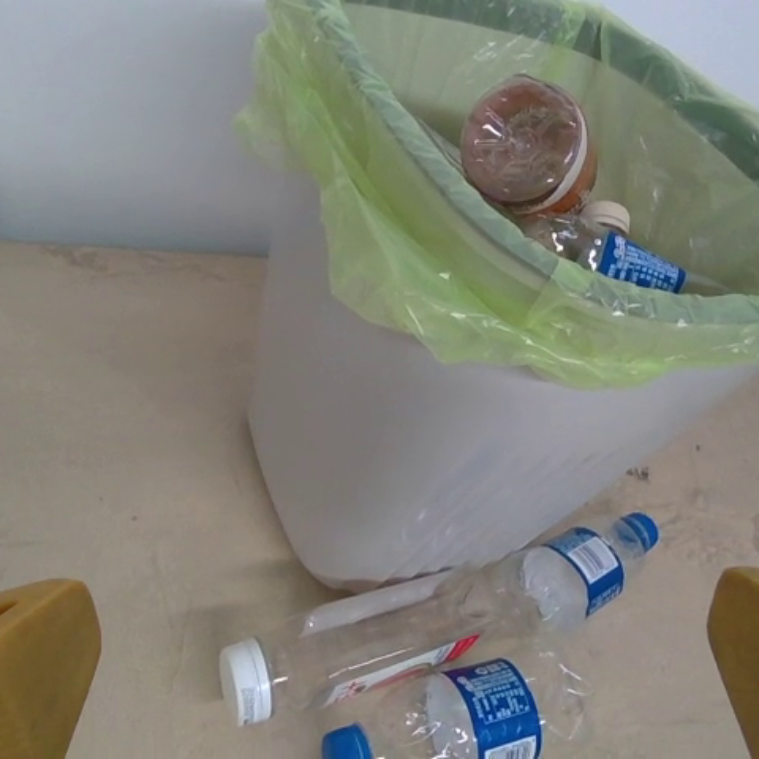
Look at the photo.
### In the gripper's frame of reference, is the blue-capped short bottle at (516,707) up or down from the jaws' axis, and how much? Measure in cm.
down by 24.0cm

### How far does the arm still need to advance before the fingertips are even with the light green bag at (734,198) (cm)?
27.5cm

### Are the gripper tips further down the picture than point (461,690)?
no

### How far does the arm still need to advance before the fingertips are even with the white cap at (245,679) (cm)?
13.9cm

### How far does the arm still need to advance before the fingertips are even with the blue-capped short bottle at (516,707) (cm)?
15.4cm

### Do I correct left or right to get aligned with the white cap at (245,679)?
left

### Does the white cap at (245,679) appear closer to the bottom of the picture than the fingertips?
yes

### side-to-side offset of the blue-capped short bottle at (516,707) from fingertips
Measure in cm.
right by 6.6cm

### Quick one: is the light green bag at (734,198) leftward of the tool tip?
no

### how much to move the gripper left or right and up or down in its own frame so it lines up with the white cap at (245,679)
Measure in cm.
left by 7.5cm / down by 19.9cm

